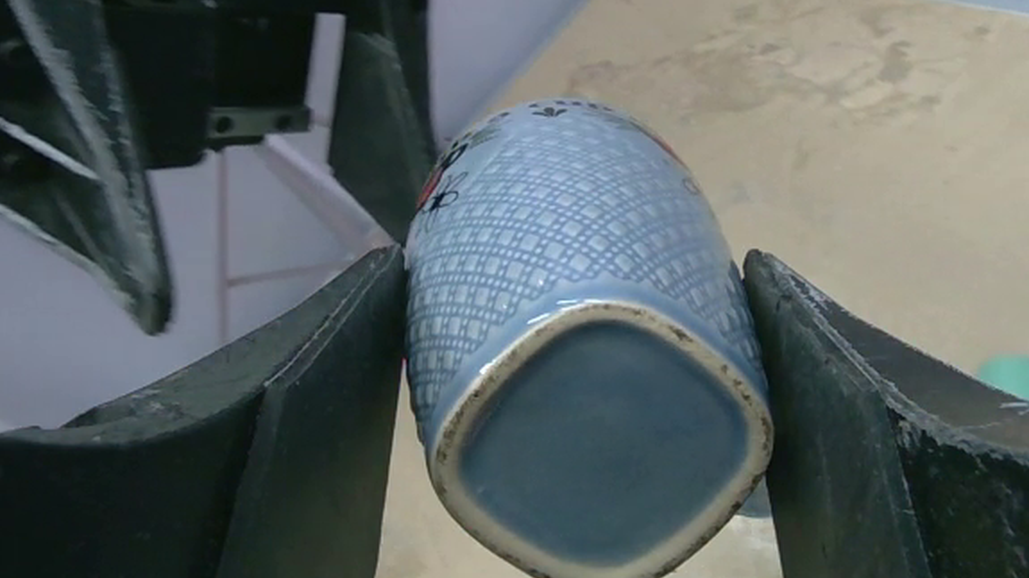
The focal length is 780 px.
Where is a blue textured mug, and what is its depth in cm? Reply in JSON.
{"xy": [586, 365], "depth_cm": 10.0}
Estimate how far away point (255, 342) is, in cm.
9.8
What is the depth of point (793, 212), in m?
0.61
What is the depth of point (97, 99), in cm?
16.9
